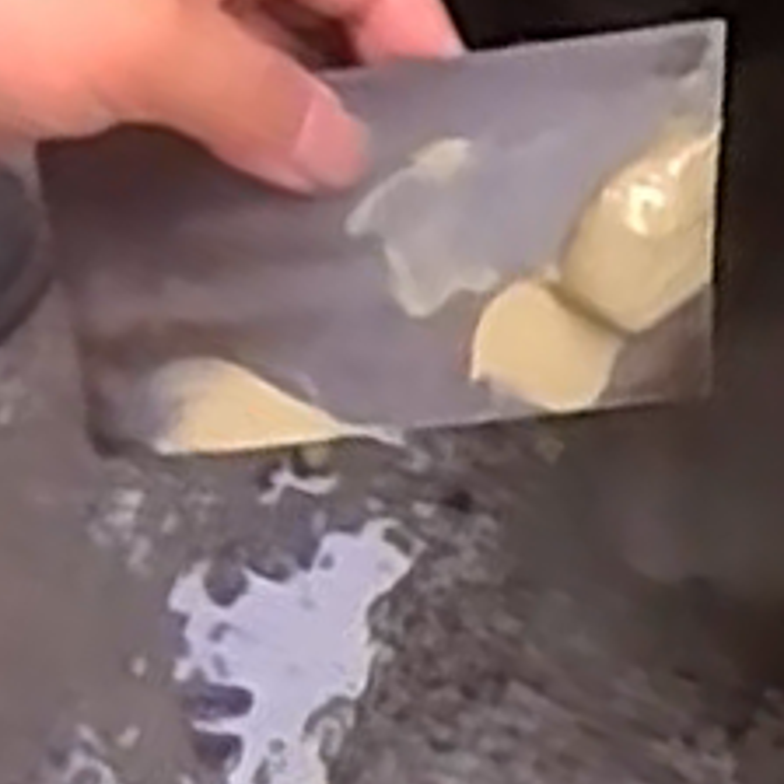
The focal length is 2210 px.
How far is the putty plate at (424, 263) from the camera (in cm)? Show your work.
Opposite edges: (64, 294), (719, 198)
True span ≈ 13.1 cm
Apparent span = √((719 − 64)² + (294 − 198)²) = 662 px
Depth = focal length × true span / apparent span = 2210 × 13.1 / 662 = 43.7 cm
